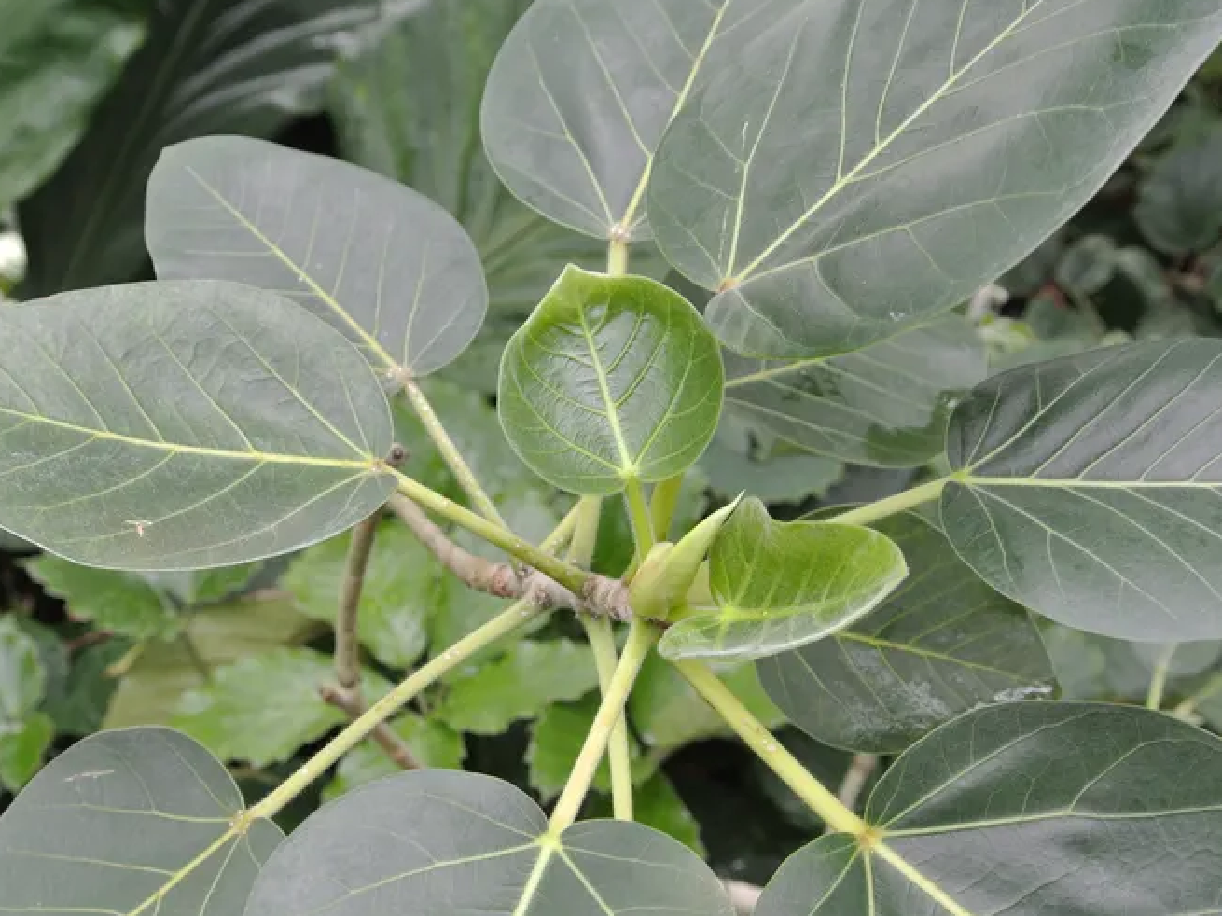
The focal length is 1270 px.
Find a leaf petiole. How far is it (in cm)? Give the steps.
Pixel: (773, 752)
Edges: (674, 663), (864, 842)
Span in pixels = sqrt((864 - 674)^2 + (842 - 663)^2) = 261 px
Real span: about 6.2 cm
Distance = focal length * real span / span in pixels = 1270 * 6.2 / 261 = 30.2 cm
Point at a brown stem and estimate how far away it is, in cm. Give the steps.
Pixel: (510, 575)
Edges: (387, 504), (631, 618)
Span in pixels = sqrt((631 - 387)^2 + (618 - 504)^2) = 269 px
Real span: about 7.3 cm
Distance = focal length * real span / span in pixels = 1270 * 7.3 / 269 = 34.5 cm
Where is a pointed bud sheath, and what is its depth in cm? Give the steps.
Pixel: (674, 568)
Edges: (637, 612), (734, 500)
Span in pixels = sqrt((734 - 637)^2 + (612 - 500)^2) = 148 px
Real span: about 3.5 cm
Distance = focal length * real span / span in pixels = 1270 * 3.5 / 148 = 30.0 cm
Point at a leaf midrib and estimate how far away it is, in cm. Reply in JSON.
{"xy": [142, 441], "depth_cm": 29.7}
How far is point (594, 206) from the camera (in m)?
0.375
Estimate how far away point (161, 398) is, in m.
0.300
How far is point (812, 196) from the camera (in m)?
0.294
